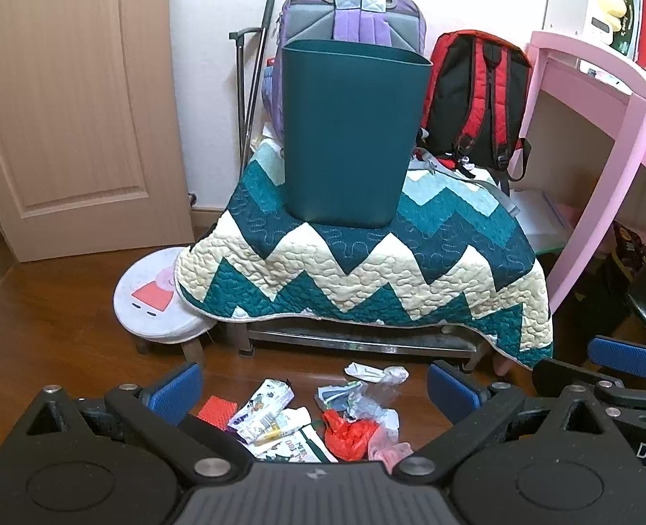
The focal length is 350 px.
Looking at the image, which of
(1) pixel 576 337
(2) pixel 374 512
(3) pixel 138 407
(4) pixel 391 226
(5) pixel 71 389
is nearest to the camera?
(2) pixel 374 512

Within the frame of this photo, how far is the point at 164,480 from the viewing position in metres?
0.050

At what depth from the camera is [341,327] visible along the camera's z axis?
77.6 cm

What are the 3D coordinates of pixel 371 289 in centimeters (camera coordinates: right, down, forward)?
(8.5, 4.7, 60.8)

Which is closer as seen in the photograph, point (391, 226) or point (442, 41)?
point (391, 226)

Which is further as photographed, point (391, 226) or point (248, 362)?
point (248, 362)

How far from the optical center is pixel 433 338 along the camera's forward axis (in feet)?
2.515

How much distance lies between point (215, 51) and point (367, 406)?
96.5 cm

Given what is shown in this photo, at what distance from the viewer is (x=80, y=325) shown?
2.733 ft

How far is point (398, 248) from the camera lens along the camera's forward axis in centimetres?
56.8

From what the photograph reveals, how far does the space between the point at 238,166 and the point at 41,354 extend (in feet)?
2.733

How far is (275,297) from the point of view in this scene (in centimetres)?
65.7

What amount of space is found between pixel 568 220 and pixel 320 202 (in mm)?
844

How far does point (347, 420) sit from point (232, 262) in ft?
1.340

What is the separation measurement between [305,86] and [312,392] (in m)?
0.639

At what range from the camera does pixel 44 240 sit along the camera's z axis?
953 mm

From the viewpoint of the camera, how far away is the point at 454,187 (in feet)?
2.432

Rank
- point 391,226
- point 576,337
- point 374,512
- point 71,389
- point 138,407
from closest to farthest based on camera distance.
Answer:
point 374,512, point 138,407, point 391,226, point 71,389, point 576,337

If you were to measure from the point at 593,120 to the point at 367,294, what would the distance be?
59.0 centimetres

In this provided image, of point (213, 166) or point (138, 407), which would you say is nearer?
point (138, 407)

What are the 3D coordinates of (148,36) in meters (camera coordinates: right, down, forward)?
(-0.425, -0.565, 0.649)

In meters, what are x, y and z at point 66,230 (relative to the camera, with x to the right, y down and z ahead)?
(-0.873, -0.119, 0.955)

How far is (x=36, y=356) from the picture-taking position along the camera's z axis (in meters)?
0.727
